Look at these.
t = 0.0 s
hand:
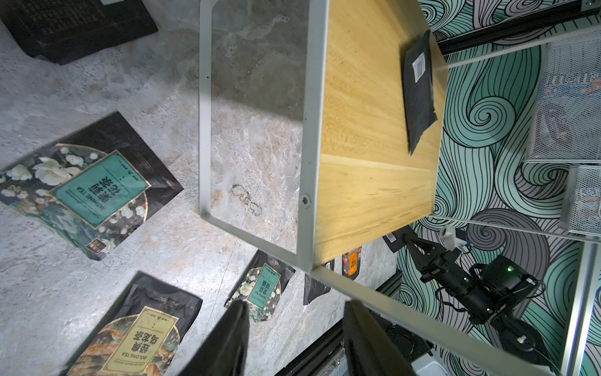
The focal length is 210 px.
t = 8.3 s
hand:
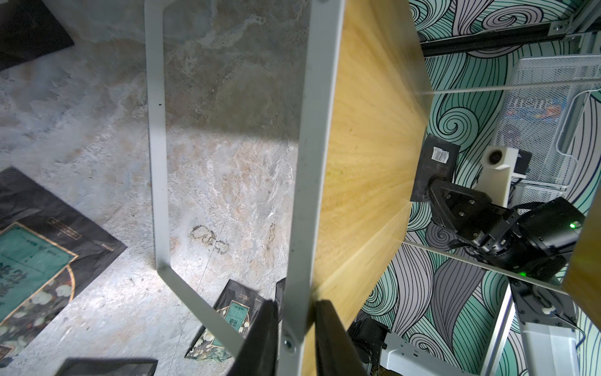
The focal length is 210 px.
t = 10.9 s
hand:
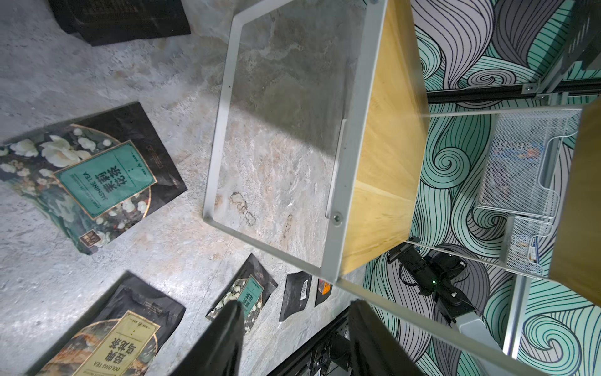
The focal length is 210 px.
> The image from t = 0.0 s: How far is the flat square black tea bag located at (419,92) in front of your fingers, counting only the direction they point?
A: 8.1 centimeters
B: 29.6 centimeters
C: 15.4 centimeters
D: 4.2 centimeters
C: 15.4 centimeters
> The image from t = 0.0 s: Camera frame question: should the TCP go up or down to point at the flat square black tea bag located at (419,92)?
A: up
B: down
A: up
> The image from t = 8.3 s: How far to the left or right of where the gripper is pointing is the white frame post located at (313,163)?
0.6 centimeters right
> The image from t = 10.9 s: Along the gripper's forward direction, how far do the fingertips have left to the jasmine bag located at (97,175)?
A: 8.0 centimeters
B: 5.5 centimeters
A: 8.0 centimeters
